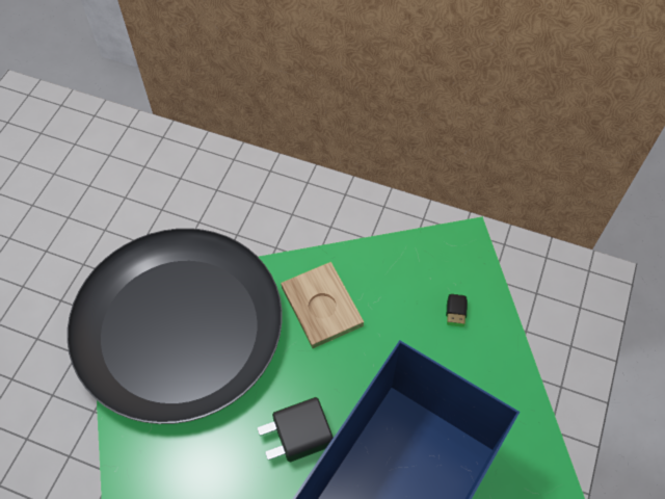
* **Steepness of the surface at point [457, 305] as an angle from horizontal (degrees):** 0
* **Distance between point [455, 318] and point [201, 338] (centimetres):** 23.6
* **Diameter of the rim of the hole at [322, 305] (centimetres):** 2.6
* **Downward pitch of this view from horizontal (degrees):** 60
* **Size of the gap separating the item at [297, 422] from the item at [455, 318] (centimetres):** 14.2
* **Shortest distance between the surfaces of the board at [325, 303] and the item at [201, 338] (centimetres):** 1.1
